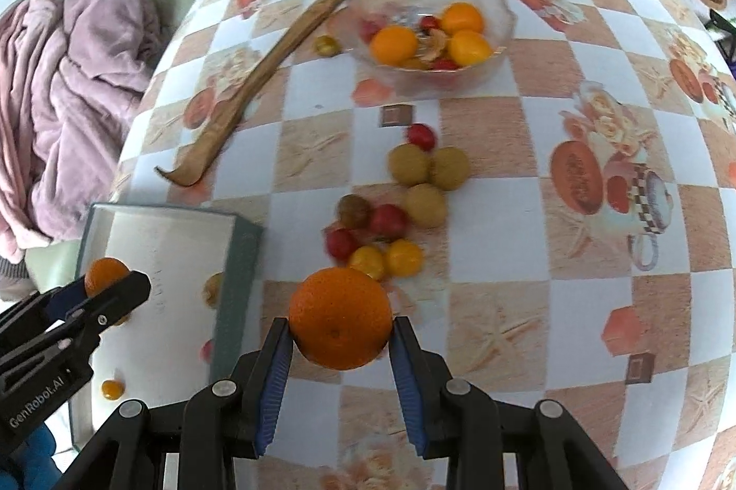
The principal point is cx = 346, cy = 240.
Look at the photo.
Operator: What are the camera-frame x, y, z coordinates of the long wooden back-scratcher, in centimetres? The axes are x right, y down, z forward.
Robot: -10.7, -11.5, 26.8
